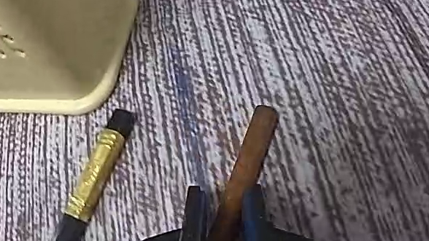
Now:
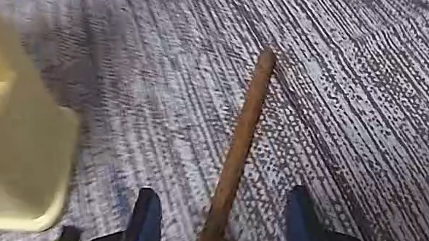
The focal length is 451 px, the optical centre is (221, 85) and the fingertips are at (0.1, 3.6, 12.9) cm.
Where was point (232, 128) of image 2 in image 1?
[312, 9]
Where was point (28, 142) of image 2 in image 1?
[81, 5]
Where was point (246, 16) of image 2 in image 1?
out of view
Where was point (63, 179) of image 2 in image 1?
[117, 56]
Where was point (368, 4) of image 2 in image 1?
out of view
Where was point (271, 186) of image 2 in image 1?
[355, 72]
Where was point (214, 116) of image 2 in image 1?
out of view
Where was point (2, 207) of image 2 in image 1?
[43, 83]
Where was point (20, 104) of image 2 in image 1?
out of view
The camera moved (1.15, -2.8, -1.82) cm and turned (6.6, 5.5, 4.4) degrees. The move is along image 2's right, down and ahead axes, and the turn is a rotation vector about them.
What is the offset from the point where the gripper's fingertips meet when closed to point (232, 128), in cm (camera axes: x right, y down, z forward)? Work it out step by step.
Same point in image 1: (312, 9)
Lens distortion: small
Without the rotation = (312, 9) rotated by (-6.6, -5.5, -4.4) degrees = (263, 57)
Disparity in y = 57 - 128 = -71 px
Pixels from centre = 57 - 85 = -28 px
Depth = (focal length * move down - pixels from centre * move ahead) / disparity = (451 * (-2.8) - (-28) * (-1.82)) / (-71) = (-1262.8 - 50.96) / (-71) = -1313.76 / (-71) = 18.5 cm
Right of the camera = (x - centre x) * depth / focal length = (232 - 221) * 18.5 / 451 = 0.5 cm
Down from the camera = (y - centre y) * depth / focal length = (128 - 85) * 18.5 / 451 = 1.8 cm
From the fingertips = (right, down, depth) - fingertips = (0.5, 1.8, 18.5) - (0.1, 3.6, 12.9) = (0.4, -1.8, 5.6) cm
Between the fingers? no
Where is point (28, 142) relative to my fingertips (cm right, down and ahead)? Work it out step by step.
Same point in image 1: (81, 5)
Lens distortion: too large to triangulate
Depth by eye: about 16.0 cm
Right of the camera: about -7.4 cm
Down from the camera: about 2.2 cm
From the fingertips = (right, down, depth) - fingertips = (-7.4, 2.2, 16.0) - (0.1, 3.6, 12.9) = (-7.5, -1.4, 3.1) cm
Between the fingers? no
